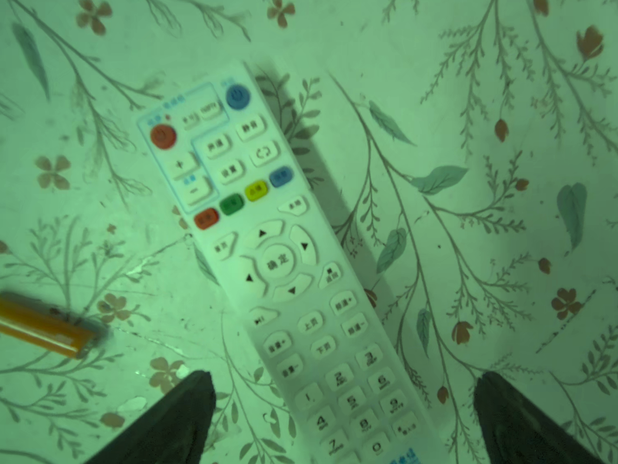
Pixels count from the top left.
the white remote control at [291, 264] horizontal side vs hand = left
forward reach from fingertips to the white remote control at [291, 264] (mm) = 33
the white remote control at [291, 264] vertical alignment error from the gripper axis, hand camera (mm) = 26 up
